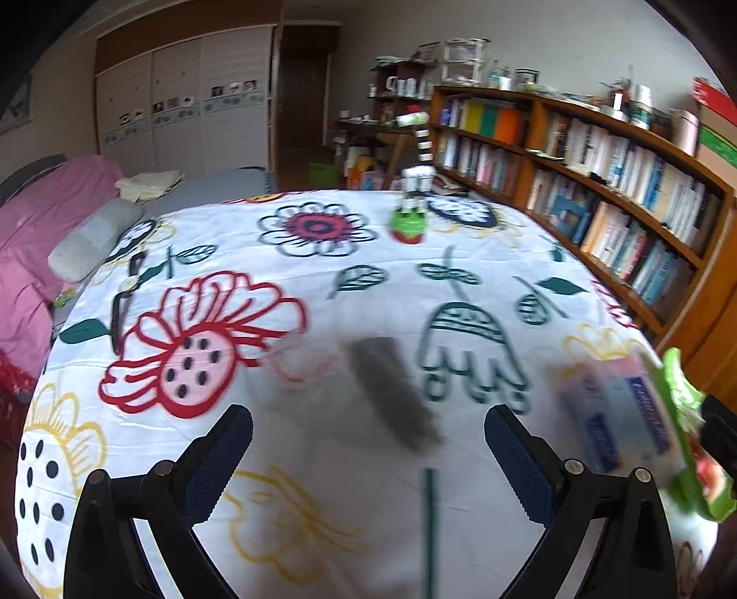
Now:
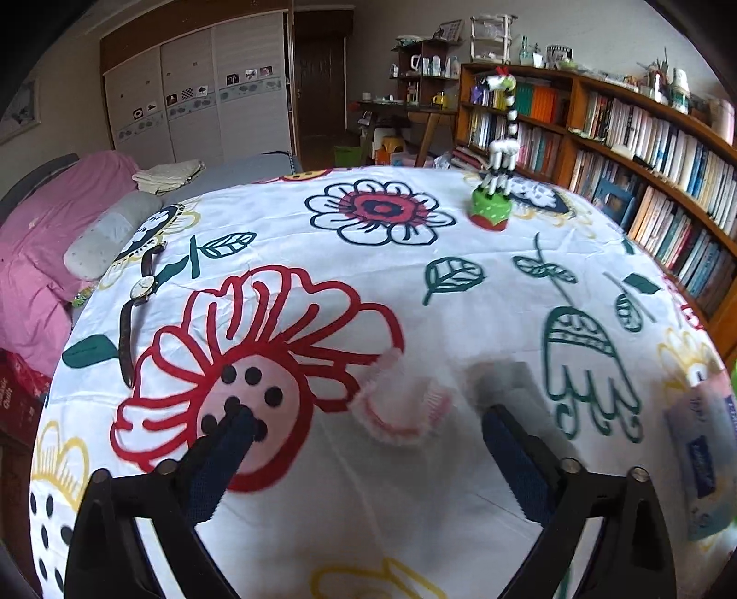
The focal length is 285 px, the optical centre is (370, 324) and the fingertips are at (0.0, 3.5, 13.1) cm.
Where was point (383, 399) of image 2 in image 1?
[286, 360]
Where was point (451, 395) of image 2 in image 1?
[335, 360]
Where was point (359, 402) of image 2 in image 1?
[270, 361]
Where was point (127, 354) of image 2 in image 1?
[116, 331]
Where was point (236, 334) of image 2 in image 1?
[195, 317]
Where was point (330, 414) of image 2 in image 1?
[250, 368]
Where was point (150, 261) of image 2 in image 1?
[135, 264]
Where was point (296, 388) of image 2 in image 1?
[230, 351]
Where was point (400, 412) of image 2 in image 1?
[295, 368]
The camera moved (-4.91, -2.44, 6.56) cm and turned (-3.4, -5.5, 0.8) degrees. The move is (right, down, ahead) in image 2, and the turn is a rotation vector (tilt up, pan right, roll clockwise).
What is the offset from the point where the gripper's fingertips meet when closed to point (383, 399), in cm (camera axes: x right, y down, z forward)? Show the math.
Match in image 1: (286, 360)
Lens distortion: too large to triangulate
Estimated depth ≈ 14.4 cm
Right of the camera = (x − centre x) × depth / focal length = (383 − 370) × 14.4 / 285 = 0.7 cm
Down from the camera = (y − centre y) × depth / focal length = (399 − 324) × 14.4 / 285 = 3.8 cm
Offset = (right, down, depth) − fingertips = (0.7, 3.8, 14.4) − (0.0, 3.5, 13.1) = (0.7, 0.3, 1.3) cm
Between the fingers? maybe
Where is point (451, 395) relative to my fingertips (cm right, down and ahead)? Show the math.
Match in image 1: (335, 360)
Lens distortion: small
Corrected for the turn = (335, 360) rotated by (3.4, 5.5, -0.8) degrees = (363, 343)
Parallax in x = 363 − 451 = -88 px
Pixels from centre = 363 − 370 = -7 px
Depth = (focal length × move right − pixels from centre × move ahead) / parallax = (285 × (-4.91) − (-7) × 6.56) / (-88) = (-1399.35 − (-45.92)) / (-88) = -1353.43 / (-88) = 15.4 cm
Right of the camera ≈ 4.5 cm
Down from the camera ≈ 4.0 cm
Offset = (right, down, depth) − fingertips = (4.5, 4.0, 15.4) − (0.0, 3.5, 13.1) = (4.5, 0.5, 2.3) cm
Between the fingers? no
